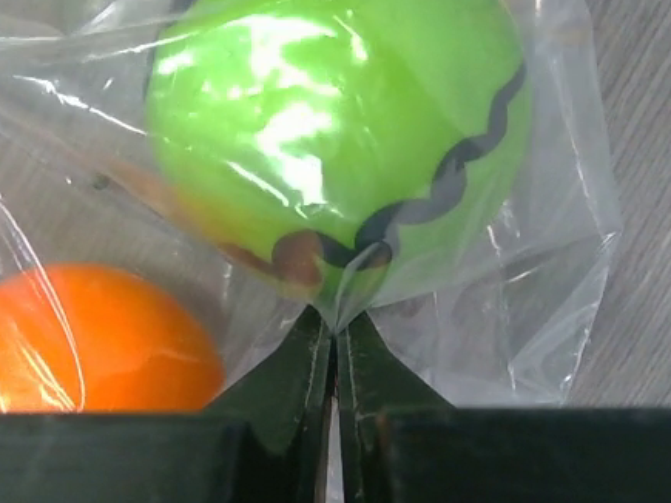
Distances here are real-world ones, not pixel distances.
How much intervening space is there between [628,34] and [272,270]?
0.457ft

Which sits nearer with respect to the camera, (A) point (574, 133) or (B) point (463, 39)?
(B) point (463, 39)

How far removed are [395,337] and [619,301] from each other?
2.89 inches

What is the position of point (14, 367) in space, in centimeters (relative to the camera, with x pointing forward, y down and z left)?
(12.2, 2.3, 6.5)

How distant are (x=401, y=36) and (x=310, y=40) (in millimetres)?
16

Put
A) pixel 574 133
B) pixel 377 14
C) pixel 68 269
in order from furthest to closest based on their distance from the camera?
pixel 574 133 > pixel 68 269 > pixel 377 14

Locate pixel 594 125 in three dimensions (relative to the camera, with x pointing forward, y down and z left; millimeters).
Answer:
(185, -39, -80)

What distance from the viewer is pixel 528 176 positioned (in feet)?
0.602

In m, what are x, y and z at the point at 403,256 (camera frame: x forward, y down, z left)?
(0.116, 0.001, -0.013)

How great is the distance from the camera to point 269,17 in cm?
10.4

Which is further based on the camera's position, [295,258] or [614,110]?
[614,110]

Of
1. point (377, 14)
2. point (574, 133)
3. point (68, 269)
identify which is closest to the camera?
point (377, 14)

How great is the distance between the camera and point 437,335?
0.614 feet

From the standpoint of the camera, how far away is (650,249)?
0.191 metres

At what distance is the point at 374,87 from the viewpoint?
0.103 m

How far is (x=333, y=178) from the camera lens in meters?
0.105

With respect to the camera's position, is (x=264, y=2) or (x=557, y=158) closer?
(x=264, y=2)

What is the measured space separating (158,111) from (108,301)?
0.046 meters

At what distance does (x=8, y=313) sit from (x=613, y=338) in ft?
0.565

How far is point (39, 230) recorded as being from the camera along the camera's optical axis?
17.8 cm

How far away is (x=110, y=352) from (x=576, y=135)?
0.145m

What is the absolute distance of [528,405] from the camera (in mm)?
192

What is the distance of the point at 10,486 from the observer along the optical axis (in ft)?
0.107
